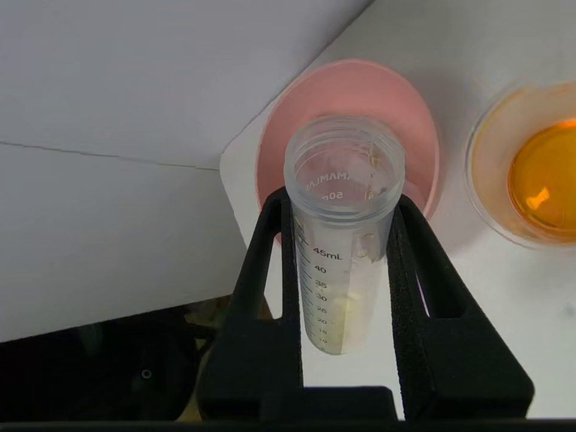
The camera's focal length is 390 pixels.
* **nearer to lens (the spot at pixel (111, 61) / the spot at pixel (189, 344)):** The spot at pixel (111, 61)
* **the spot at pixel (408, 131) z distance from camera:** 288 millimetres
* **true distance the spot at pixel (111, 61) to the spot at pixel (429, 339):** 300 millimetres
* **est. distance the spot at pixel (474, 57) to the spot at pixel (189, 344):** 980 millimetres
* **the spot at pixel (176, 68)-the spot at pixel (483, 381) closer to camera:** The spot at pixel (483, 381)
* **the spot at pixel (429, 339) distance from viewpoint:** 72 millimetres
* **the spot at pixel (474, 57) z-depth:** 276 millimetres
